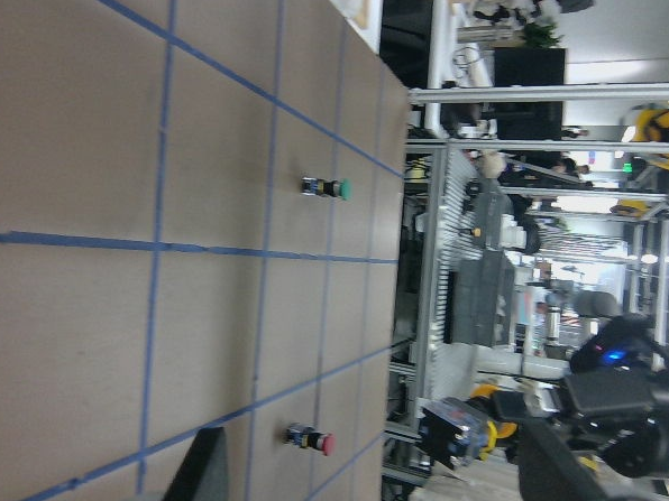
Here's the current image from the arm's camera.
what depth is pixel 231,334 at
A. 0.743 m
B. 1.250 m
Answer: A
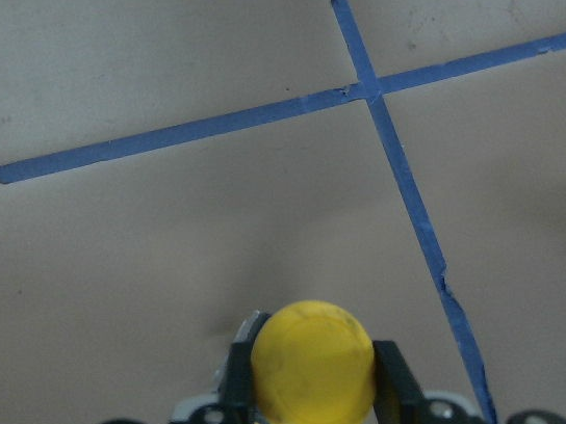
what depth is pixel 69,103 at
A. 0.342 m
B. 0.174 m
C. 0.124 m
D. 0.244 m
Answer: D
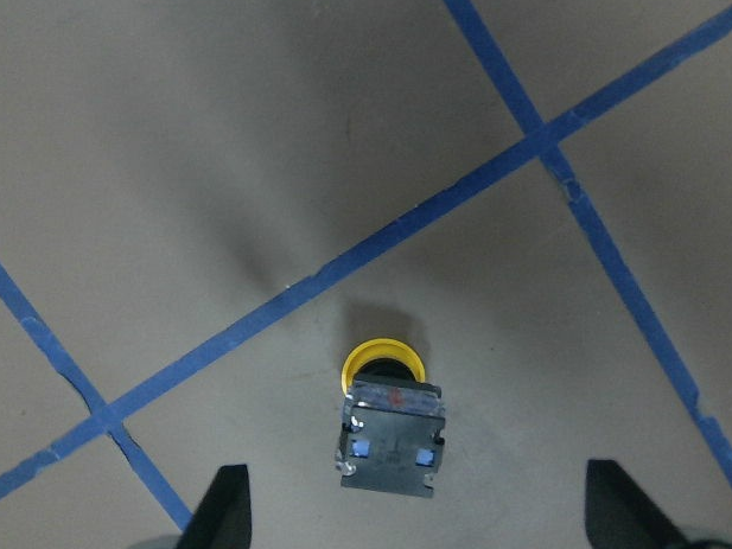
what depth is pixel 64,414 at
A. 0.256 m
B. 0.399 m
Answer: A
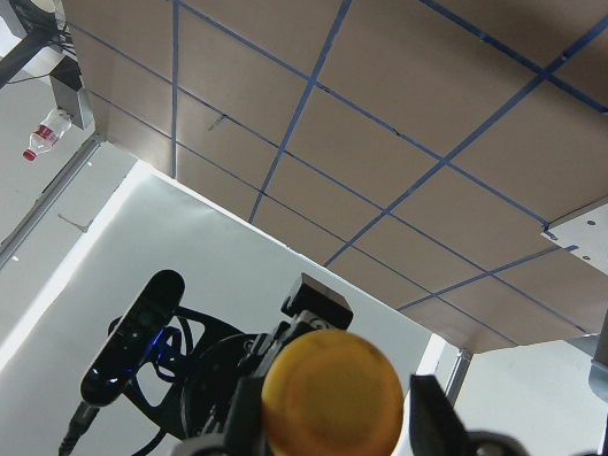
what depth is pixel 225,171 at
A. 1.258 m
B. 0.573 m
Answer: A
